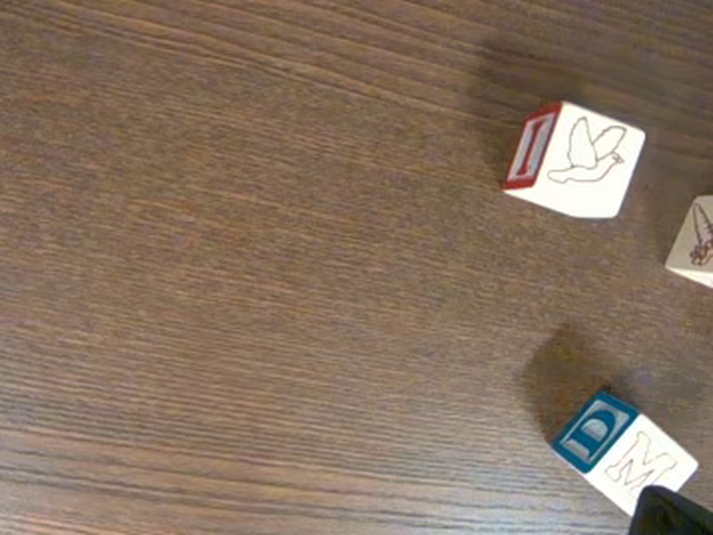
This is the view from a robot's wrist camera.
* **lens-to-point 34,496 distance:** 22.9cm
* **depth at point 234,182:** 23.1cm
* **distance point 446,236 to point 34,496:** 18.1cm
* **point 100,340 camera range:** 22.8cm
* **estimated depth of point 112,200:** 22.5cm
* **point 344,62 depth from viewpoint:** 23.3cm
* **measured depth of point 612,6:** 24.6cm
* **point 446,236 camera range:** 24.4cm
